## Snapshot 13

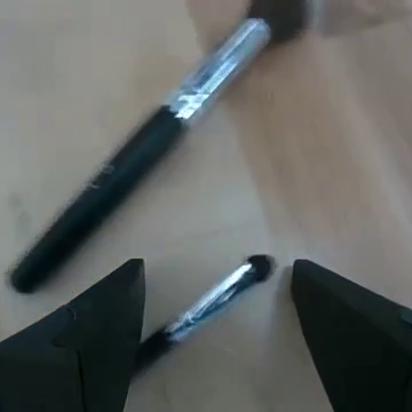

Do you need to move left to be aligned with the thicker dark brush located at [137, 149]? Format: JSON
{"result": true}
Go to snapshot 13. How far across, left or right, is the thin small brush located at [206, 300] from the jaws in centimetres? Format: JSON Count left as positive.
{"left_cm": 0.4}
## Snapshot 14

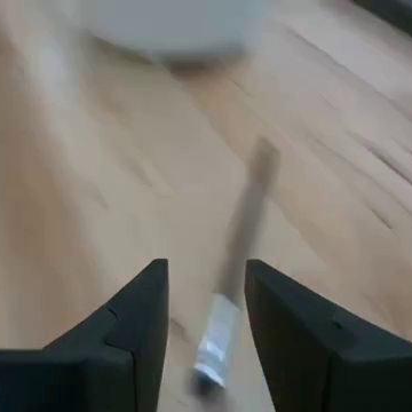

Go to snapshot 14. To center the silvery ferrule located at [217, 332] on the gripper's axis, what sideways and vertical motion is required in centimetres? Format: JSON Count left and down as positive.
{"left_cm": -0.7, "down_cm": 4.0}
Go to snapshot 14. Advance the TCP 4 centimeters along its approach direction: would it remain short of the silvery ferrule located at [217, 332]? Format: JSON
{"result": false}
